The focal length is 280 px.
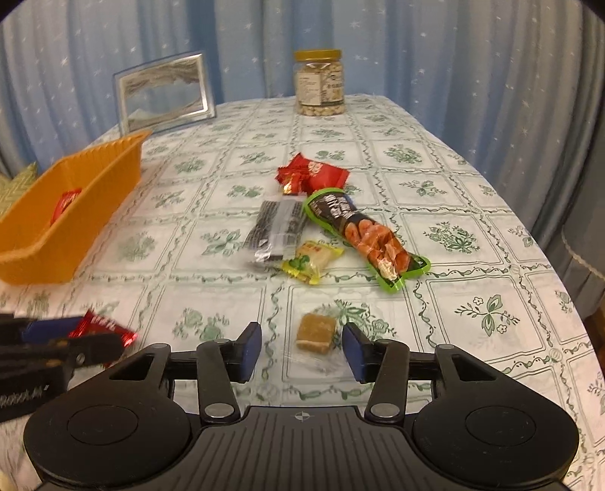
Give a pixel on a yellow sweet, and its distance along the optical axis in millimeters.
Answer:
(311, 260), 201 millimeters

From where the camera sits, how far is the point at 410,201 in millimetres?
270

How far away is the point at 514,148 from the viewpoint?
813 mm

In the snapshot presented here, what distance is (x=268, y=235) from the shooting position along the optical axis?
209 mm

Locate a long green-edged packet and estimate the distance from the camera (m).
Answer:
(371,237), 0.193 m

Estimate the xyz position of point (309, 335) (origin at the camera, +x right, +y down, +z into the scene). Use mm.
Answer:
(4, 42, 159)

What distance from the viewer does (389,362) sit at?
3.14 inches

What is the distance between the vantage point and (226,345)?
3.70 inches

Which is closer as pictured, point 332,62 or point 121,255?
point 121,255

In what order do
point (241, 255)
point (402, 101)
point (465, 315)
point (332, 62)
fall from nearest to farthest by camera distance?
point (465, 315)
point (241, 255)
point (332, 62)
point (402, 101)

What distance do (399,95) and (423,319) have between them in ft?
2.656

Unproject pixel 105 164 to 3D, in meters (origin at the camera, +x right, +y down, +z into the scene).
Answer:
(-0.308, -0.153, 0.344)

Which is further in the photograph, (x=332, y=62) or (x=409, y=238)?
(x=332, y=62)

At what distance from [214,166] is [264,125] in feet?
0.545

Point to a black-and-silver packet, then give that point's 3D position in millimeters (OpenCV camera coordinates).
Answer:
(275, 230), at (-20, -23, 211)

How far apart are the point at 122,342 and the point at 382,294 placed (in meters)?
0.175

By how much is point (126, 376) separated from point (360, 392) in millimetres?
117

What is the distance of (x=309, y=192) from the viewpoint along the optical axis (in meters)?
0.272

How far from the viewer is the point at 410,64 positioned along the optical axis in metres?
0.654

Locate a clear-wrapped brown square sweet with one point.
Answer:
[315, 332]

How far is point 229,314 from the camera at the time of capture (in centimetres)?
18.4
